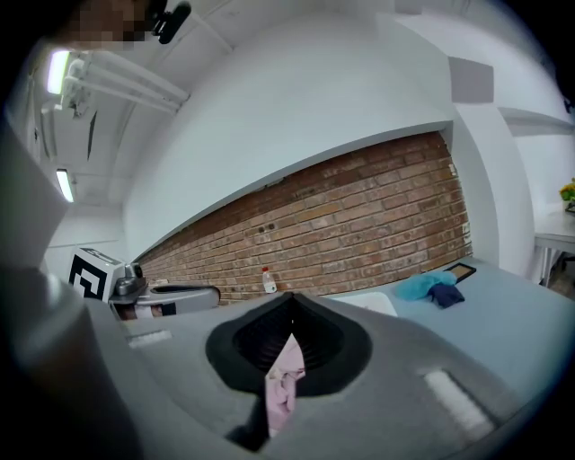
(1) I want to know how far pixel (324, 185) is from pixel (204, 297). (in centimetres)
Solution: Looks like 65.3 centimetres.
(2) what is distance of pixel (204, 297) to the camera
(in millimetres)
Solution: Around 149 millimetres.
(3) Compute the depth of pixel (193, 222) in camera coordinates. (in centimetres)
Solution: 95.0 centimetres from the camera.
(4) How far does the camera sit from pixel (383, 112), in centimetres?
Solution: I'd estimate 41.2 centimetres.
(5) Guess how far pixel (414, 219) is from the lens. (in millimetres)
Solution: The depth is 516 millimetres.
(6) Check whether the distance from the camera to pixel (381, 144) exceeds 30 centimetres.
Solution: yes
